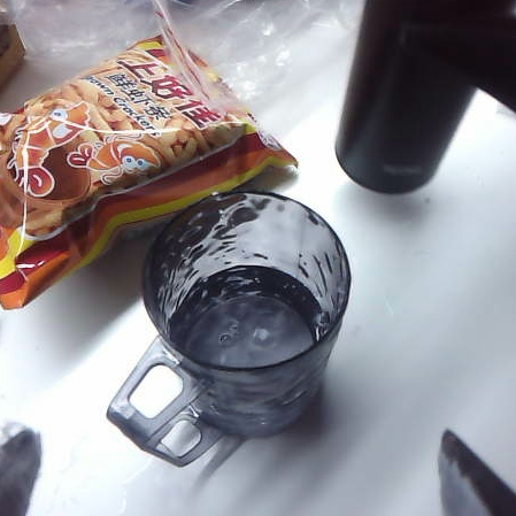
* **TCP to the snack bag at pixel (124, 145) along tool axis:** 19 centimeters
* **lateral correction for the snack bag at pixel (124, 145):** 7 centimeters to the left
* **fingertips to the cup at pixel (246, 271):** 16 centimeters
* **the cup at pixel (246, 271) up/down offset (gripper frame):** 6 centimeters down
